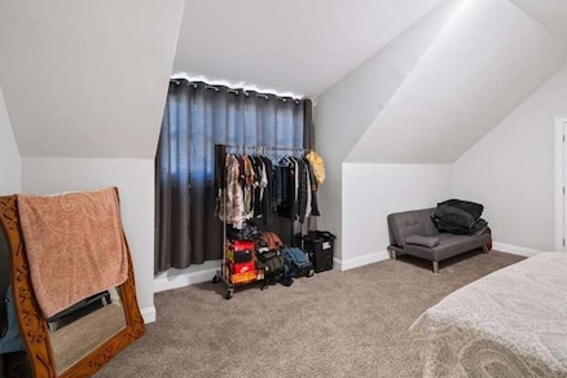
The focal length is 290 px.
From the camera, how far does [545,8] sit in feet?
7.50

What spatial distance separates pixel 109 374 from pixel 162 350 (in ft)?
1.04

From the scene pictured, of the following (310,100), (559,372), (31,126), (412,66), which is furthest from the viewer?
(310,100)

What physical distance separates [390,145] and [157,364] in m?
3.18

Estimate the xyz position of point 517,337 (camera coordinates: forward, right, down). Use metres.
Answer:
(1.13, 0.95, 0.60)

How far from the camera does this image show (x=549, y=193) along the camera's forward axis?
3.63m

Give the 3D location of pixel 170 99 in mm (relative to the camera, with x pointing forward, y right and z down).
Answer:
(3051, -1102, -920)

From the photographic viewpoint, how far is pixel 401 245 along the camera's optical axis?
3859mm

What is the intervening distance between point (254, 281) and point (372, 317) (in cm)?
133

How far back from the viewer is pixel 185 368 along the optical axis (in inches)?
79.9

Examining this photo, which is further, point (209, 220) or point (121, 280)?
point (209, 220)

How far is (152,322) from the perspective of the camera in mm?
2622

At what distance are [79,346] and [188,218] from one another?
4.71 ft

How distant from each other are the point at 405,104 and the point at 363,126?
1.68 ft

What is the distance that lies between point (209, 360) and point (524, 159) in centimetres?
462

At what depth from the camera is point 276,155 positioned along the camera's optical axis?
147 inches

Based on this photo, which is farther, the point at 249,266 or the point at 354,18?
the point at 249,266

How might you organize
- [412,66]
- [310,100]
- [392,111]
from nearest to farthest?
[412,66] < [392,111] < [310,100]

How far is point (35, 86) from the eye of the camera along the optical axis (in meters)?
1.88

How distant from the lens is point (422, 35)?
244 centimetres

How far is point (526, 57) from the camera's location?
3.00m

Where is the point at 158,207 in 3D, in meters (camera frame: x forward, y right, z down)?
(3.11, -1.20, 0.17)
